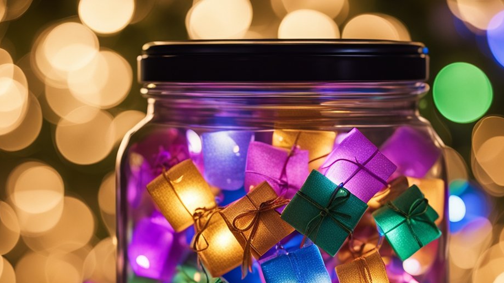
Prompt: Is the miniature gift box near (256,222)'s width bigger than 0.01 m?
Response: Yes

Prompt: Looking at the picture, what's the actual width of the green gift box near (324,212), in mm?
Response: 22 mm

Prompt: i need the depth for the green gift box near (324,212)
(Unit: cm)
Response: 43.0 cm

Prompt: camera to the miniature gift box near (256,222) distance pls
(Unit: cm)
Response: 43.3 cm

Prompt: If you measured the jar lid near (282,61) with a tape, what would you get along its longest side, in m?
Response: 0.099 m

